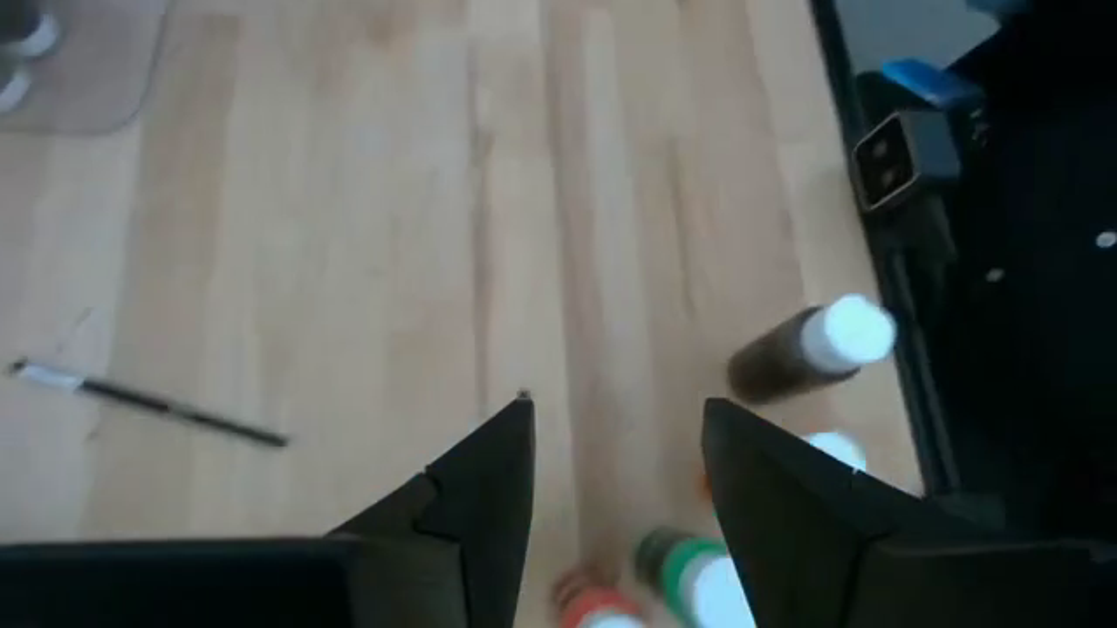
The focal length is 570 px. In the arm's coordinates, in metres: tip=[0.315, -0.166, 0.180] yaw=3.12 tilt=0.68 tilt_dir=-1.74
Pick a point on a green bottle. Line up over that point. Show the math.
Green bottle: at (688, 567)
Spot straight below the gripper: (542, 474)
Offset right in the picture ≈ 0.046 m
Offset up in the picture ≈ -0.036 m
Picture right, in the arm's axes = (cos(yaw), sin(yaw)) = (cos(3.12), sin(3.12)) = (-1.000, 0.022)
Picture up, in the arm's axes = (-sin(yaw), cos(yaw)) = (-0.022, -1.000)
Move = offset right × picture right + offset up × picture up = 0.046 × (-1.000, 0.022) + (-0.036) × (-0.022, -1.000) = (-0.045, 0.037) m
Goal = tip + move = (0.315, -0.166) + (-0.045, 0.037) = (0.270, -0.129) m
Distance to move = √((-0.045)² + 0.037²) = 0.058 m
Lined up already (within 0.02 m)? 0.058 ≥ 0.02, so no
